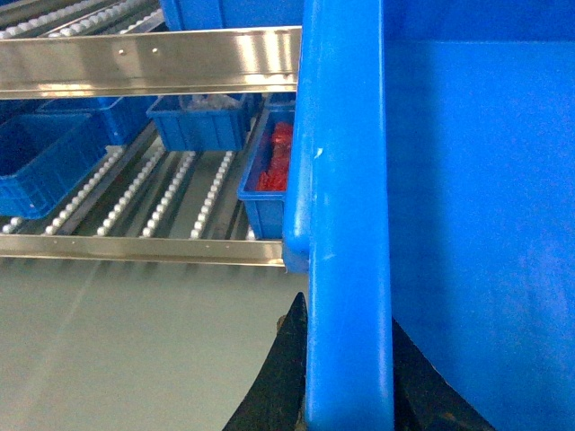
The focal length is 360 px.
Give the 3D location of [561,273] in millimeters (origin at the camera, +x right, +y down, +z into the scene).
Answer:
(161, 30, 220)

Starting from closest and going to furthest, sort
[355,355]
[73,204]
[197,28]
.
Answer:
[355,355] < [197,28] < [73,204]

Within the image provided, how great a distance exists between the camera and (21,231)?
4.075 ft

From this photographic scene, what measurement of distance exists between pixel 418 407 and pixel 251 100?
1.27 m

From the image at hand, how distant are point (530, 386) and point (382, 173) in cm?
19.7

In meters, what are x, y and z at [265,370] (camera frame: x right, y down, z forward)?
(-0.006, 0.028, 0.069)

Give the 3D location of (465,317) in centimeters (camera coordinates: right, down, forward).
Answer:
(10.0, 5.6, 21.4)

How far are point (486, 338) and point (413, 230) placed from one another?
0.246 feet

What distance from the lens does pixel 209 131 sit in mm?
1203

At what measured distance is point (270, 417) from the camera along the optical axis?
0.203 ft

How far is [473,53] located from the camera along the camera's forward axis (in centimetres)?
27.7

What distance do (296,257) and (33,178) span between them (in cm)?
140.0

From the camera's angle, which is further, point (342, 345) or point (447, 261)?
point (447, 261)

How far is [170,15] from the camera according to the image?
1.920ft

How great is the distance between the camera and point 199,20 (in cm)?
58.3

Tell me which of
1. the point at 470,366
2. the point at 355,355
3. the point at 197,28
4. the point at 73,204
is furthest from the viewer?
the point at 73,204

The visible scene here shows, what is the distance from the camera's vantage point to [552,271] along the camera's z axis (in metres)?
0.22

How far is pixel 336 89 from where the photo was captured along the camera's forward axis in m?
0.08

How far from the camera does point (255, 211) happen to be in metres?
1.03

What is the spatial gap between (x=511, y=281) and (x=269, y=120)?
4.042 ft

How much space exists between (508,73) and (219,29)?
437mm

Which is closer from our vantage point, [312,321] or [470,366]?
[312,321]

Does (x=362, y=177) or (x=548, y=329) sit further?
(x=548, y=329)
